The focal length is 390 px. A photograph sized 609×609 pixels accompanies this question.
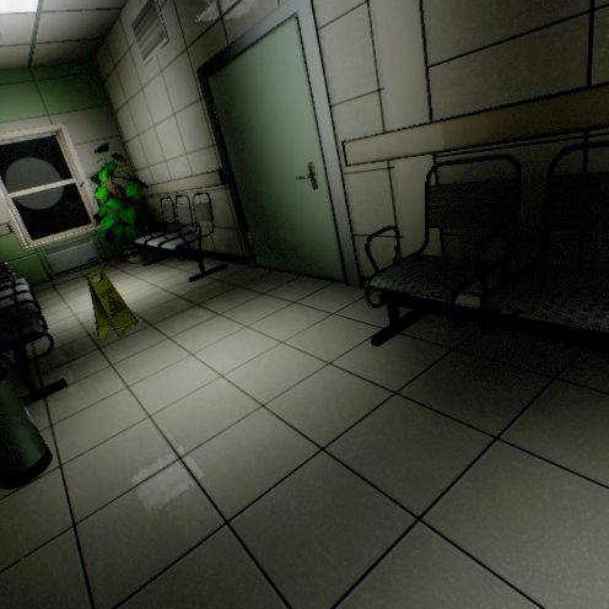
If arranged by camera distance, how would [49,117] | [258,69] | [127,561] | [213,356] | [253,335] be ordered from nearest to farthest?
[127,561]
[213,356]
[253,335]
[258,69]
[49,117]

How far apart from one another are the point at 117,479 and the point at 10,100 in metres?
6.60

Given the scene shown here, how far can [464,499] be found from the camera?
1426 millimetres

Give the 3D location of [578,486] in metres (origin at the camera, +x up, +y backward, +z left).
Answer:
(-0.61, -1.40, -0.91)

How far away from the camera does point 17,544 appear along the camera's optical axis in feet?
5.21

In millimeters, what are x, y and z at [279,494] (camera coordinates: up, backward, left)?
(-764, -1586, 107)

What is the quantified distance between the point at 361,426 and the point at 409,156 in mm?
1690

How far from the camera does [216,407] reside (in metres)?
2.22

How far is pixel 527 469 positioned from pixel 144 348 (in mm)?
2763

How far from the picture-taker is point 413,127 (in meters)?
2.43

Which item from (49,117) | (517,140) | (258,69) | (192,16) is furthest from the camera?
(49,117)

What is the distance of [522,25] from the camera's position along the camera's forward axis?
187cm

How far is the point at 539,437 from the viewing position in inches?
63.5

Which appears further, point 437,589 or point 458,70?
point 458,70

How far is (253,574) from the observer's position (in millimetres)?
1307

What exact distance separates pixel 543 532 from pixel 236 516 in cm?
104

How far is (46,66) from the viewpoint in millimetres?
5872

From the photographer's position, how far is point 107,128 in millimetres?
6561

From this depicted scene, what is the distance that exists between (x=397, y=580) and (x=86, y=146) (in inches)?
293

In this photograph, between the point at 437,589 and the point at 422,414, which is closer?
the point at 437,589

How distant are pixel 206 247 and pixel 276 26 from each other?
3302 mm

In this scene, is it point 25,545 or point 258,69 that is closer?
point 25,545

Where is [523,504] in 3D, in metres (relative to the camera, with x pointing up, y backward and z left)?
(-0.66, -1.37, -0.72)
